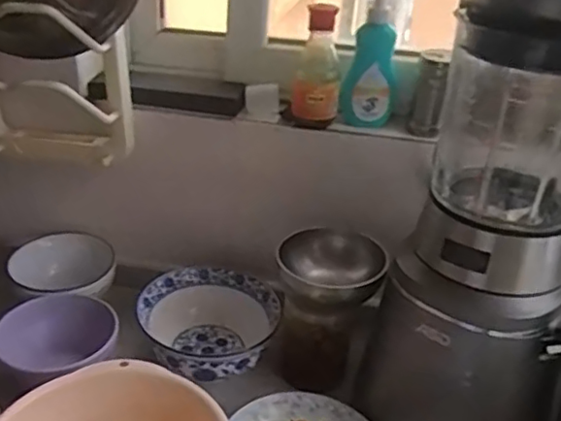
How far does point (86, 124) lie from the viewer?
75.3cm

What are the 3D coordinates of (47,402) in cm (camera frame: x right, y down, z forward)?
(-22.5, 18.5, 58.5)

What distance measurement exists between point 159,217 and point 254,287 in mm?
182

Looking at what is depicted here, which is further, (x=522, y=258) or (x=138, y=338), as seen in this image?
(x=138, y=338)

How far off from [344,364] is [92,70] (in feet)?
1.549

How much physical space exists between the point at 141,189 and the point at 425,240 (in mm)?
398

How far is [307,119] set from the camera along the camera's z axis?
75.1 centimetres

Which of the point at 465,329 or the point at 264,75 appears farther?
the point at 264,75

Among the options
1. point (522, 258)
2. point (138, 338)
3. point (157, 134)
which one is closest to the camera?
point (522, 258)

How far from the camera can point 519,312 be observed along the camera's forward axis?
23.11 inches

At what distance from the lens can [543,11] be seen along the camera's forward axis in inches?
19.70

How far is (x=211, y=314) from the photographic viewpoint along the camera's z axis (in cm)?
80.9

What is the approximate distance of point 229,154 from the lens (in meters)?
0.800

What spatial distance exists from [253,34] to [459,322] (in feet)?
1.366

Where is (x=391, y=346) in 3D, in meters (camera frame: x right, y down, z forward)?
(0.122, 0.150, 0.690)

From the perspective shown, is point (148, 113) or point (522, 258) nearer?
point (522, 258)

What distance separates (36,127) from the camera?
0.772 meters

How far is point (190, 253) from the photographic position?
901 mm

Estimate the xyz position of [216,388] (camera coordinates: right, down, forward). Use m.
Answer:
(-0.076, 0.214, 0.742)

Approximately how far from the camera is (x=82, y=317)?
73.7 cm

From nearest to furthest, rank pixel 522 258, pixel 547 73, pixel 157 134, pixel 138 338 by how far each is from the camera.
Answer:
pixel 547 73, pixel 522 258, pixel 138 338, pixel 157 134

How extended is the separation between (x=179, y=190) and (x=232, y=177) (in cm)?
7.8

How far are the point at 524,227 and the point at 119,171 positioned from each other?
0.500 metres
